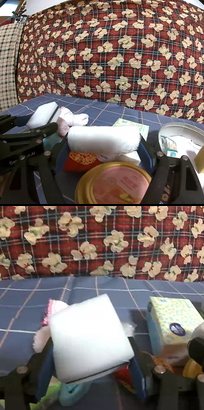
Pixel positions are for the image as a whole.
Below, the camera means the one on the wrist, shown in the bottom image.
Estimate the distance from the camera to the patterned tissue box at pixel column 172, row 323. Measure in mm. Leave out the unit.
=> 201
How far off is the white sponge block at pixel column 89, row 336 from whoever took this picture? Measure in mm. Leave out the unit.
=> 103
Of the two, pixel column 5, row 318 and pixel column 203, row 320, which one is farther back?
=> pixel column 5, row 318
